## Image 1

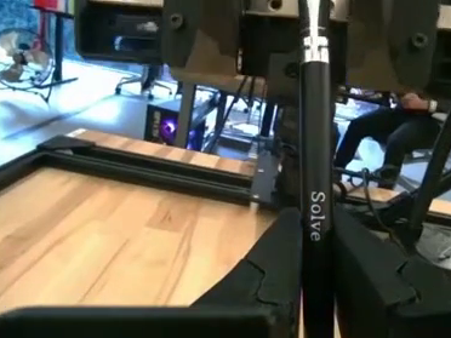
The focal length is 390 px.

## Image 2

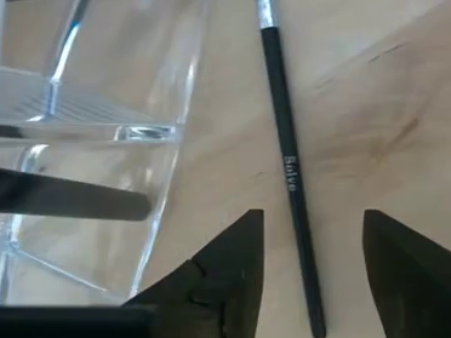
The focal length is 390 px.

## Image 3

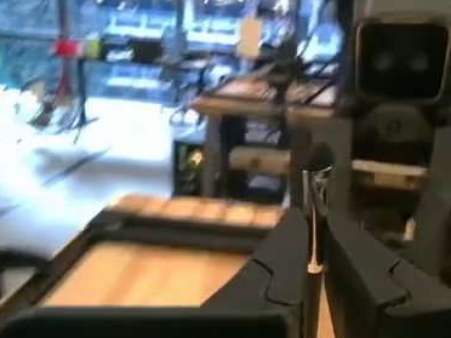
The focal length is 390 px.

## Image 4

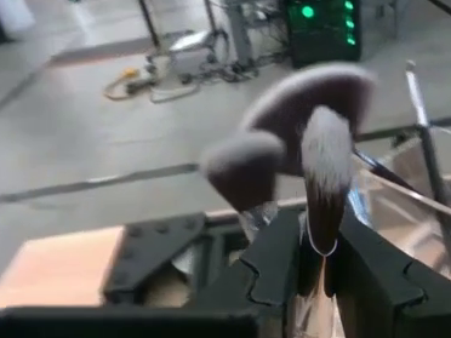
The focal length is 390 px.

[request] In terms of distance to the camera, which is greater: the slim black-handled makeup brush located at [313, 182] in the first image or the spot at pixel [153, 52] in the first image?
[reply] the spot at pixel [153, 52] in the first image
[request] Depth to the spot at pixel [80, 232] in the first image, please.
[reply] 45.3 centimeters
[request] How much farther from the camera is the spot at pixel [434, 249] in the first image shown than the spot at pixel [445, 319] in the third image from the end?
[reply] 40.6 centimeters
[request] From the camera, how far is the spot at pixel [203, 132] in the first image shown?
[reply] 245.7 centimeters
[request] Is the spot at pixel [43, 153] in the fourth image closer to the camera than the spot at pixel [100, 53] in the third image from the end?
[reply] no
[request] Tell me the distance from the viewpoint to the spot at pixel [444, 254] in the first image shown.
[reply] 45.6 centimeters
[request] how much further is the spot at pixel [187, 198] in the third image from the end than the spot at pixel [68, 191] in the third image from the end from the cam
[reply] 2.2 centimeters
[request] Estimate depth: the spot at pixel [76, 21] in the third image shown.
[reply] 432.5 centimeters
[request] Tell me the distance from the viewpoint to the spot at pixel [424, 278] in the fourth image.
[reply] 6.3 centimeters
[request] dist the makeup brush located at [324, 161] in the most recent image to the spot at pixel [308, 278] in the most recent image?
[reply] 2.9 centimeters
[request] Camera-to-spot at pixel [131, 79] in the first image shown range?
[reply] 419.9 centimeters
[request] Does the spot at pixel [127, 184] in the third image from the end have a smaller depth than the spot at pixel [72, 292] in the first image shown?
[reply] yes
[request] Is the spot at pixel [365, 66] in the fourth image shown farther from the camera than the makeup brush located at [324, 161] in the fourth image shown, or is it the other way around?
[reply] the spot at pixel [365, 66] in the fourth image shown
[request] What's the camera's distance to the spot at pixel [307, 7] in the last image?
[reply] 241.6 centimeters
